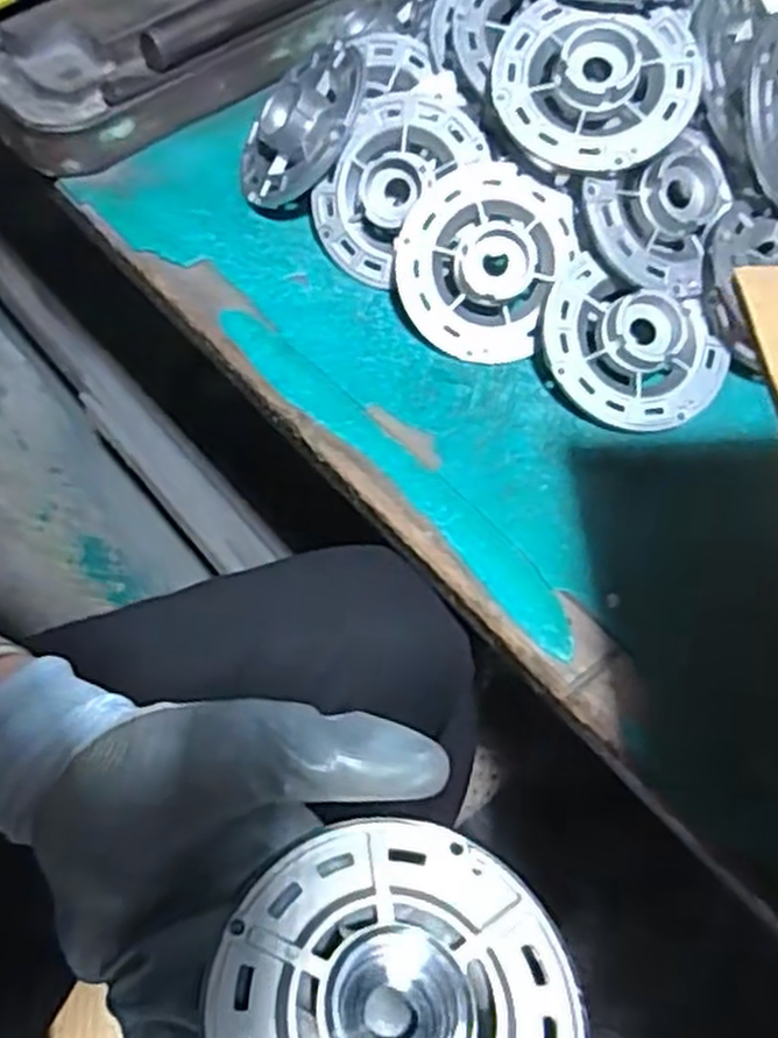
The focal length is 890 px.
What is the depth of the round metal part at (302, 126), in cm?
57.2
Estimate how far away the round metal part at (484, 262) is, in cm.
51.8
